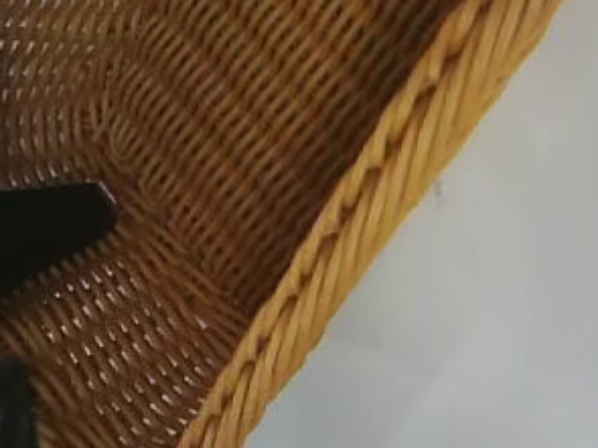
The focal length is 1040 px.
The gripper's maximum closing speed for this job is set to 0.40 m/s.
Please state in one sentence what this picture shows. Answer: The picture shows a close view into a brown woven basket beside a pale surface, with dark gripper fingers at the left edge.
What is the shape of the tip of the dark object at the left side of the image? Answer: Tapered with a blunt, rounded end
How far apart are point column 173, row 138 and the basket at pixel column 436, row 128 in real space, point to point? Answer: approximately 6.9 inches
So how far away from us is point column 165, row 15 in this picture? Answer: approximately 14.4 inches
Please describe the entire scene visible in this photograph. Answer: A brown woven basket occupies the left and upper part of the view, with its lighter braided rim running diagonally across the image. A plain, pale grey surface lies outside the rim on the right. Dark gripper parts extend into the view from the left edge.
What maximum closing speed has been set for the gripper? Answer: The maximum closing speed is set to 0.40 m/s.
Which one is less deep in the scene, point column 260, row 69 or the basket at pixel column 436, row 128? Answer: the basket at pixel column 436, row 128
